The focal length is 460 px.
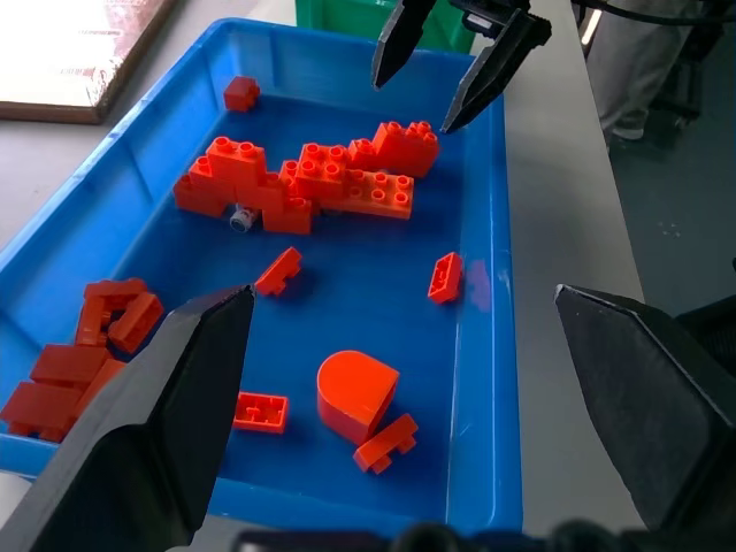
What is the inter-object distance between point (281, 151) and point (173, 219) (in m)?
0.09

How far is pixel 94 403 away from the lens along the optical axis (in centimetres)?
6.3

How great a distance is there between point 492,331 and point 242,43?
0.30 m

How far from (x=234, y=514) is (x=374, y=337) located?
0.11 metres

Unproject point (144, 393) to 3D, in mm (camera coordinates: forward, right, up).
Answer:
(62, -31, -16)

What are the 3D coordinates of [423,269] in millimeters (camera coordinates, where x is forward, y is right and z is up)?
(267, 33, 5)

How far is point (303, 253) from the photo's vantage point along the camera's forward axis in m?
0.27

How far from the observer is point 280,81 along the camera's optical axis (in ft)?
1.19

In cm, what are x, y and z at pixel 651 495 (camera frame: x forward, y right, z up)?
(7.0, 4.4, -3.4)

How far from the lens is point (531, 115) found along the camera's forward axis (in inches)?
15.04

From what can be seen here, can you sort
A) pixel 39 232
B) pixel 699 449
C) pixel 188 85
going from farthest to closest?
pixel 188 85, pixel 39 232, pixel 699 449

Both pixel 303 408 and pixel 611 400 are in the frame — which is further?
pixel 303 408

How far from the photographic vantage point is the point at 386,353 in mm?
233

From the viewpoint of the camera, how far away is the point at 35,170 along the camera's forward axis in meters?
0.31

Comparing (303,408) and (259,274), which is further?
(259,274)

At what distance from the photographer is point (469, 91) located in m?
0.24

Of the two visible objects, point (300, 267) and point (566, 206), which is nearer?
point (300, 267)

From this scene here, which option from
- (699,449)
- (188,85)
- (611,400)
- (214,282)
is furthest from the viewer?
(188,85)

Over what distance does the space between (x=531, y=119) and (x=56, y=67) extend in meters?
0.39

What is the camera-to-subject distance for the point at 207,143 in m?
0.33

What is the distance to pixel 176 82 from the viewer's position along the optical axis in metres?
0.29

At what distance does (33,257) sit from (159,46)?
11.90 inches

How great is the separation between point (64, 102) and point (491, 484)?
38.1 centimetres
